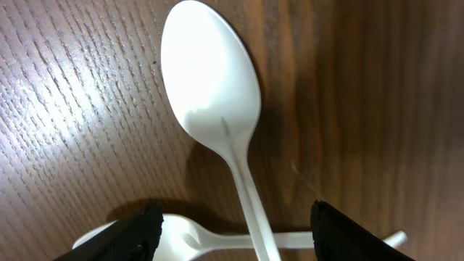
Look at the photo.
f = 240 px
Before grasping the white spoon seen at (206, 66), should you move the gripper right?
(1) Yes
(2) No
2
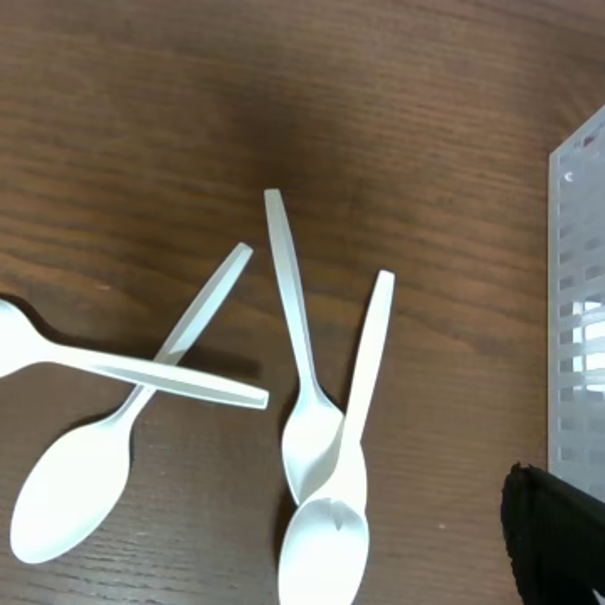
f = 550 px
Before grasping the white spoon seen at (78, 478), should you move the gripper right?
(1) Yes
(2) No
2
